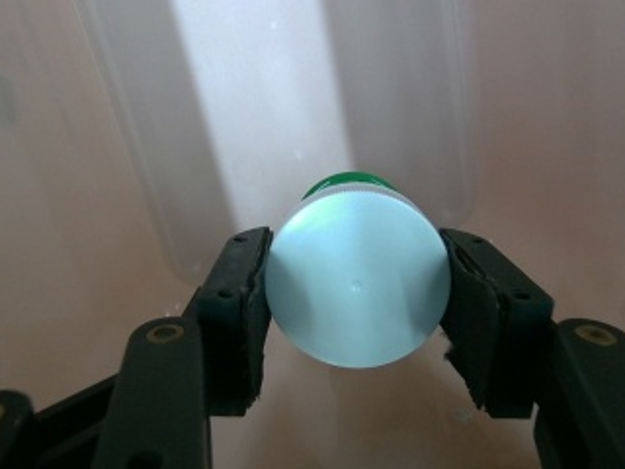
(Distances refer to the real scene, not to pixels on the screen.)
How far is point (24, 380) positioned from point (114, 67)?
0.511 feet

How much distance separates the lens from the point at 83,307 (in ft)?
0.647

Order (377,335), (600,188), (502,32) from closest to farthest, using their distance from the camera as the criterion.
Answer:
(377,335)
(502,32)
(600,188)

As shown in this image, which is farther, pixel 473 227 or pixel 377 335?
pixel 473 227

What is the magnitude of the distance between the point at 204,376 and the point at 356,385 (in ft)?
0.559

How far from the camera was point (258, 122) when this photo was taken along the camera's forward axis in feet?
0.577

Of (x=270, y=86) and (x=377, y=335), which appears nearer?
(x=377, y=335)

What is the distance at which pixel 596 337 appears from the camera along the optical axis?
0.066m

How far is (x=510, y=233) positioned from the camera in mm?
195

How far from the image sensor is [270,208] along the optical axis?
18.7 cm

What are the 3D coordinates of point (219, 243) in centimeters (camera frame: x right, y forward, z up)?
(-4.1, 19.0, -0.4)

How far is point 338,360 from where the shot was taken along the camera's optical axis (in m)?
0.093

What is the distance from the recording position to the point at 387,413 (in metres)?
0.221

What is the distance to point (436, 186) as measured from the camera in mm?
187

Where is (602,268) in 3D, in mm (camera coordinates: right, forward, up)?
(140, 203, -17)

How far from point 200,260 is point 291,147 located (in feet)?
0.214

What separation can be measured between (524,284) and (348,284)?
3.3 centimetres
